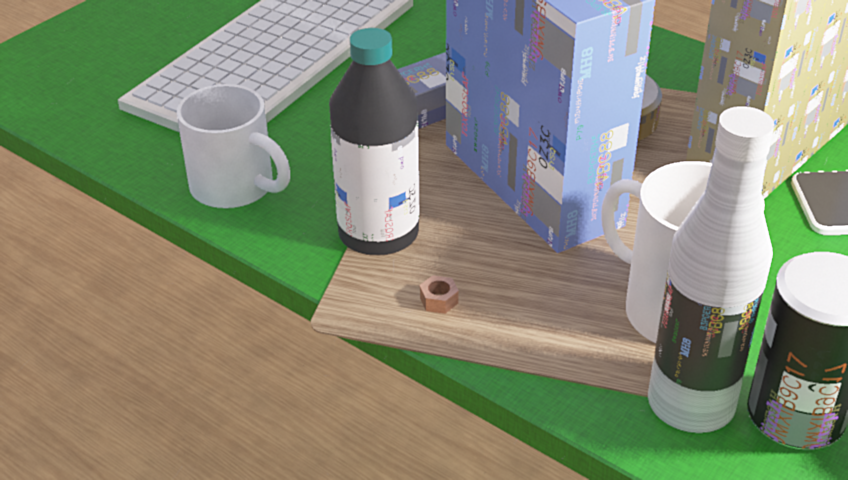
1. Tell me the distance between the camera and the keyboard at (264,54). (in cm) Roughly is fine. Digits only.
115
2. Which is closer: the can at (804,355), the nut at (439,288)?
can
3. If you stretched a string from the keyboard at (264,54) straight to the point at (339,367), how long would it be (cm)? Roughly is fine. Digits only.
92
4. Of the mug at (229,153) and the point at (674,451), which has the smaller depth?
point at (674,451)
